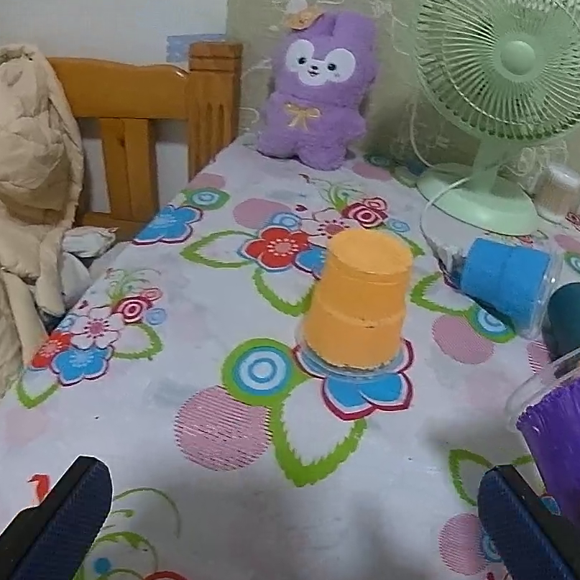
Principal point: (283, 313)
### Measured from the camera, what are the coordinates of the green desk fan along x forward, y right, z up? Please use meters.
[0.308, 0.205, 0.269]

